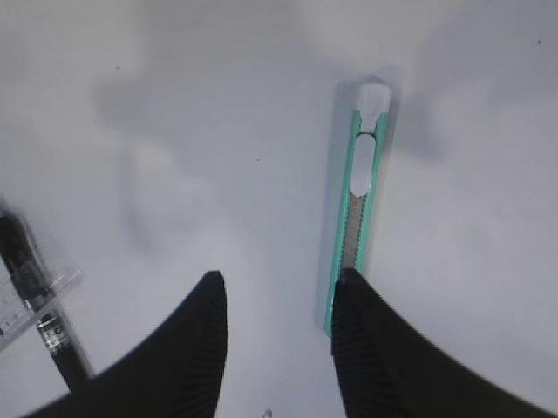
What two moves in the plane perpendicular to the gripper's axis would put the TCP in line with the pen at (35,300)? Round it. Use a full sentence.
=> The in-plane displacement from the gripper axis to the pen at (35,300) amounts to 14 centimetres to the left and 8 centimetres down.
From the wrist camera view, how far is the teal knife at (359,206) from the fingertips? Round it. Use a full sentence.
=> From the fingertips, the distance to the teal knife at (359,206) comes to 9 centimetres.
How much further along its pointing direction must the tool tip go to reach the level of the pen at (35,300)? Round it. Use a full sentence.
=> Counting only the direction the gripper points, the pen at (35,300) is ahead of the jaw tips by 10 centimetres.
